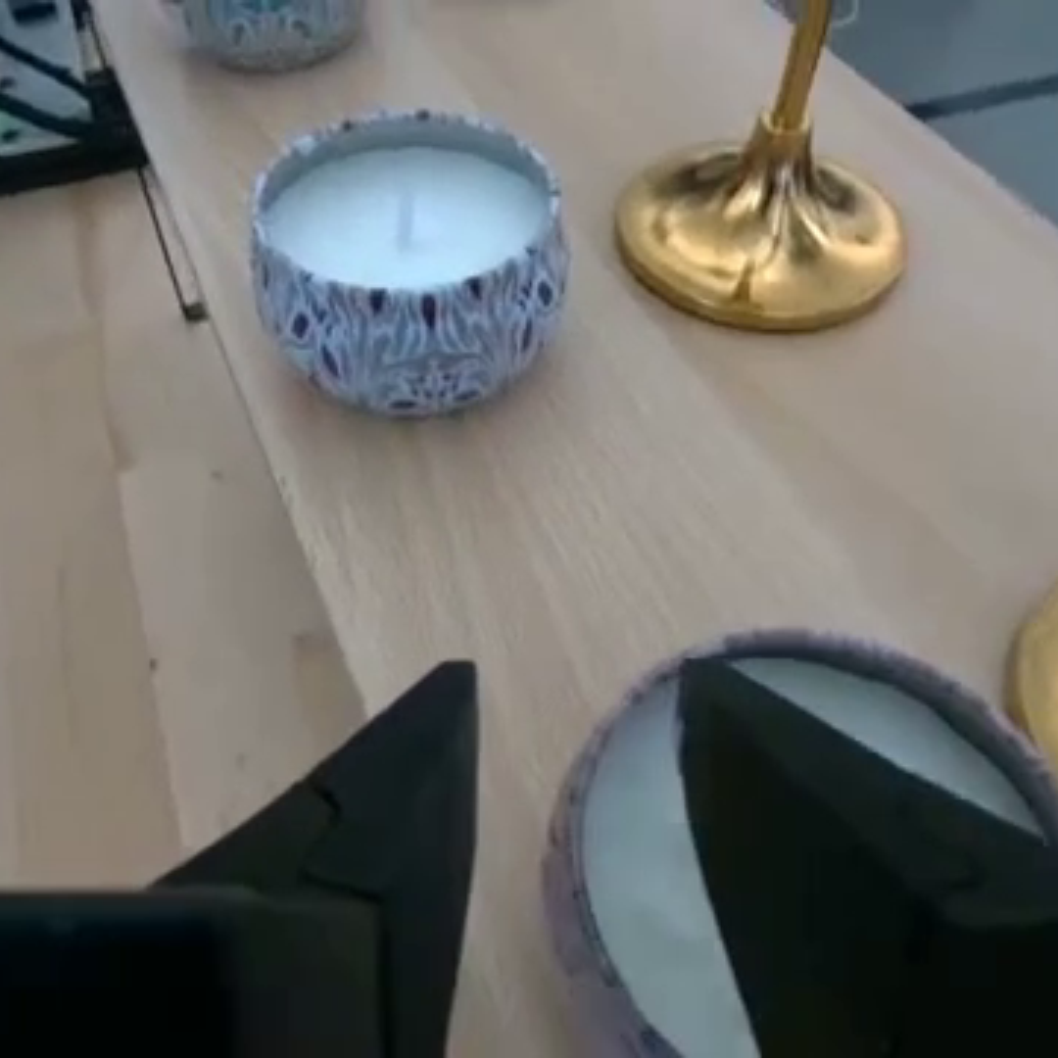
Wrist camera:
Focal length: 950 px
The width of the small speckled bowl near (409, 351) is 5.8 centimeters.
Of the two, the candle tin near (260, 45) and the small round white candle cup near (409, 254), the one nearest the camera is the small round white candle cup.
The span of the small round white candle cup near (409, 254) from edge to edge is 5.7 centimeters.
